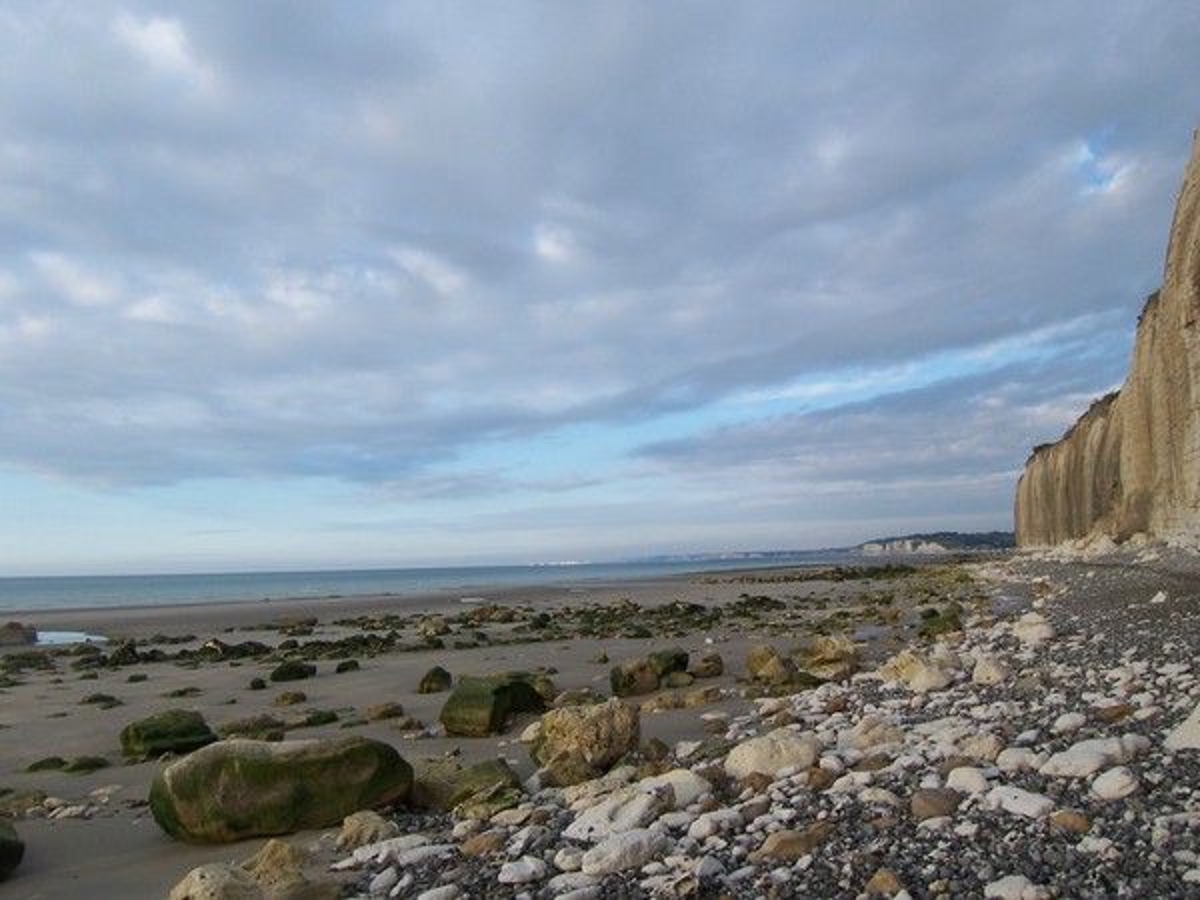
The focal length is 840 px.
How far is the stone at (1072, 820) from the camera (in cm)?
393.8
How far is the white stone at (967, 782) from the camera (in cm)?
470.7
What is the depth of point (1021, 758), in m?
4.973
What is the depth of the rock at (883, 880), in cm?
364.5
